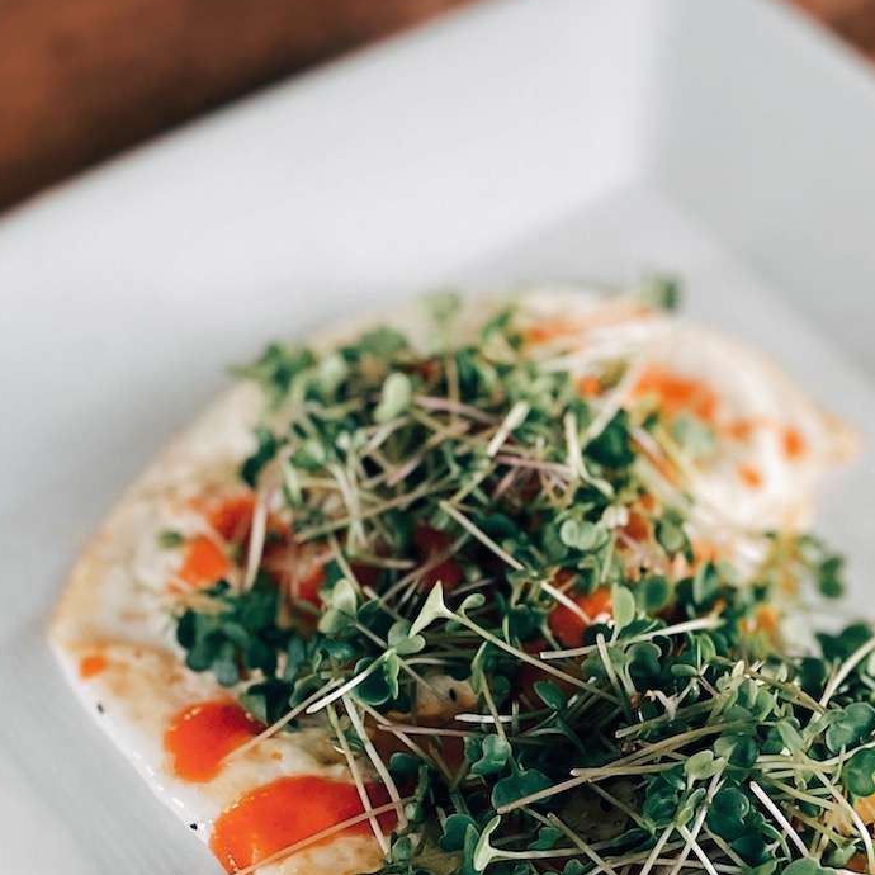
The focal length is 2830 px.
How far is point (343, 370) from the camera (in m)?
0.391
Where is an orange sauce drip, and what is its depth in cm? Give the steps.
Position in the image: (283, 818)
Edge pixels: (209, 846), (356, 790)
Size in pixels = sqrt((356 - 209)^2 + (846 - 790)^2) = 157 px
Actual size: about 2.0 cm
Distance from the camera = focal length * actual size / size in pixels = 2830 * 2.0 / 157 = 36.1 cm
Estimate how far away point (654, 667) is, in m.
0.352
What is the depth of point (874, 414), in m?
0.415
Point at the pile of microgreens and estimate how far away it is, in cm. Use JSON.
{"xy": [580, 694], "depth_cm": 35.3}
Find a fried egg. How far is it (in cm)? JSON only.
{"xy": [339, 798], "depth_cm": 35.5}
